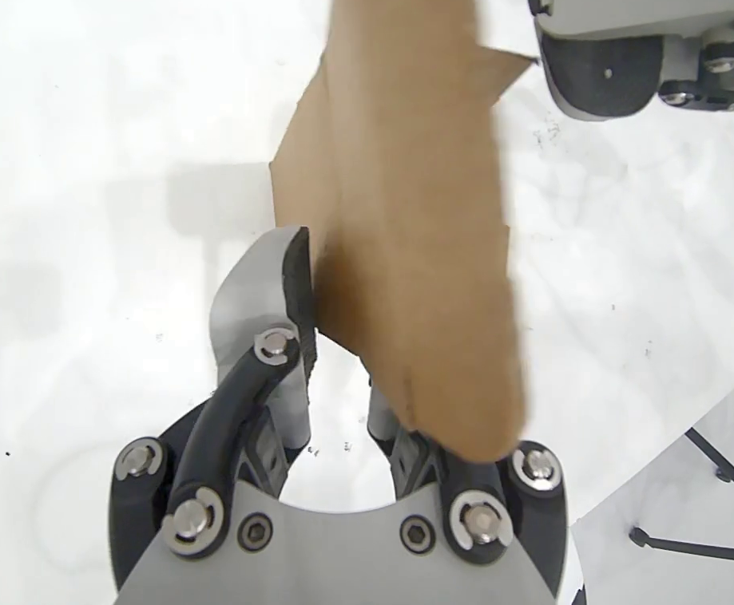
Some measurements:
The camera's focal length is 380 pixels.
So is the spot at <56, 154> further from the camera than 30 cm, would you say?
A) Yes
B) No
B) No

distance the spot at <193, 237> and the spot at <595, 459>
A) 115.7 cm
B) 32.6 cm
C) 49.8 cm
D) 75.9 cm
B) 32.6 cm

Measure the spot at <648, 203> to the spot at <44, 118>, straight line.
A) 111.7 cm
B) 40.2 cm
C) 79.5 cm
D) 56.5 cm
B) 40.2 cm

